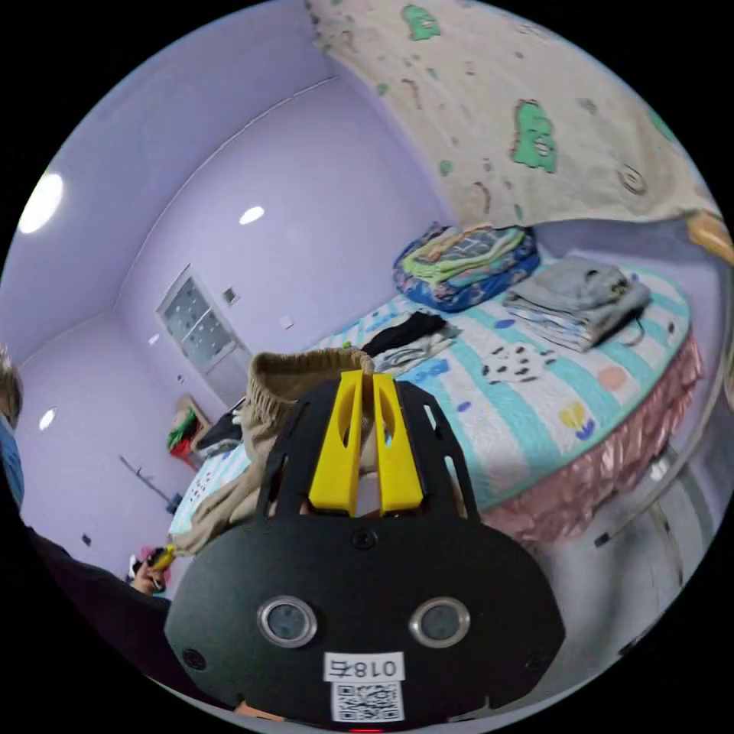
Q: I want the one farther from the camera, the spot at pixel (404, 303) or the spot at pixel (245, 308).
A: the spot at pixel (245, 308)
B: the spot at pixel (404, 303)
A: A
Q: I want the one farther from the camera, the spot at pixel (537, 454) or the spot at pixel (288, 294).
A: the spot at pixel (537, 454)
B: the spot at pixel (288, 294)
A: B
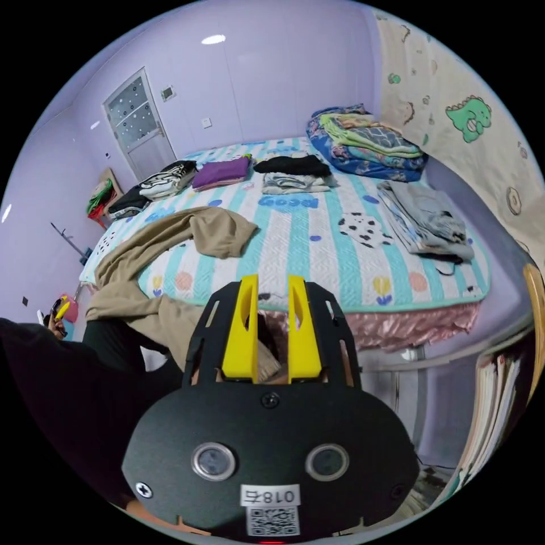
Q: I want the one farther from the camera, the spot at pixel (411, 287) or the spot at pixel (184, 223).
A: the spot at pixel (411, 287)
B: the spot at pixel (184, 223)
A: B
Q: I want the one farther from the camera, the spot at pixel (353, 281) or the spot at pixel (243, 225).
A: the spot at pixel (353, 281)
B: the spot at pixel (243, 225)
A: B
